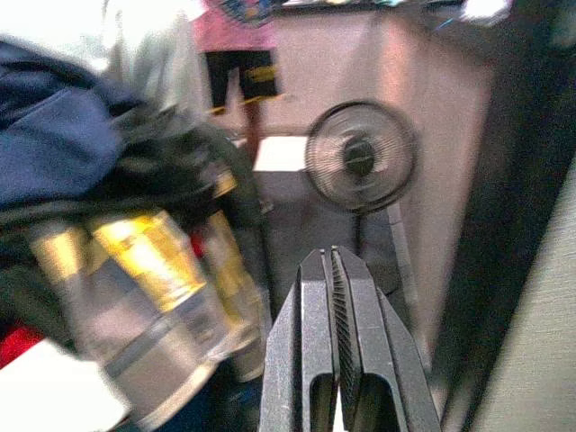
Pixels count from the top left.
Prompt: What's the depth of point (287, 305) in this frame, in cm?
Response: 8.2

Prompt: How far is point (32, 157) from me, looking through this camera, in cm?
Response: 28.9

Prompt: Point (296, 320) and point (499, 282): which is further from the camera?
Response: point (499, 282)

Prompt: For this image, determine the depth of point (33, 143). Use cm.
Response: 29.3

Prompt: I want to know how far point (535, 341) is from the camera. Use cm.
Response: 44.4

